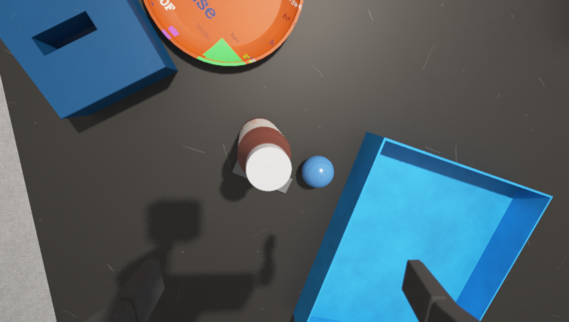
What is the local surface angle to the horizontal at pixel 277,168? 0 deg.
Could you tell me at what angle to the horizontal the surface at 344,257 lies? 0 deg.
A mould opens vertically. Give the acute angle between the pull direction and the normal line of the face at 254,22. 0 deg.
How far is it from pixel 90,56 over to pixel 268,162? 18 centimeters.
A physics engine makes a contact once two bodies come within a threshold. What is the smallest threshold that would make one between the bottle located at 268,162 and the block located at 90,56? 9 centimeters.
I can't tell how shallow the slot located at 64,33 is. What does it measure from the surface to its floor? 3 centimeters.
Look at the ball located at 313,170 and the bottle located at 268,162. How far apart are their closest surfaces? 4 centimeters.
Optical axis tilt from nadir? 17 deg.
